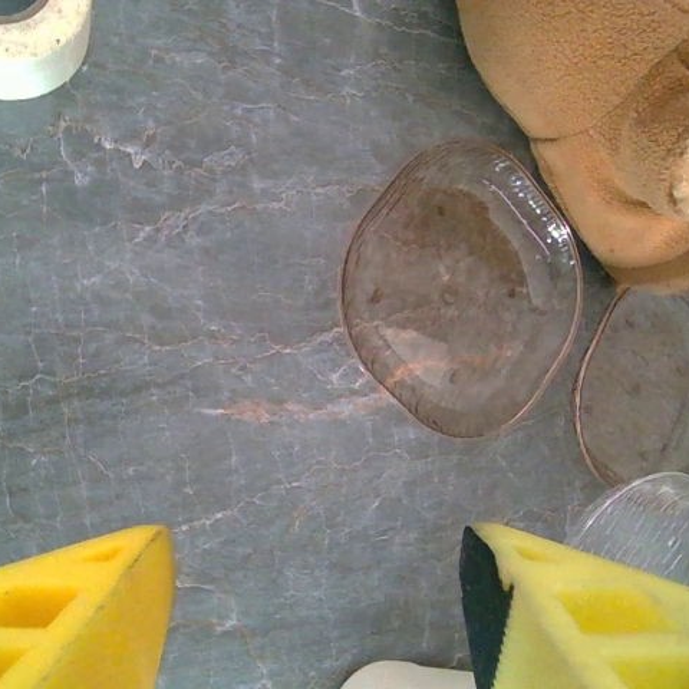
If the white tape roll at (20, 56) were nudged slightly to the right from the camera's view, would the white tape roll and the brown plush toy end up closer together or further apart? -> closer together
Is the x-value of the white tape roll larger than that of the brown plush toy in the image? -> no
With pixel columns counted from the left edge, is the binned plate at (461, 290)'s column minus the centre column positive or negative? -> positive
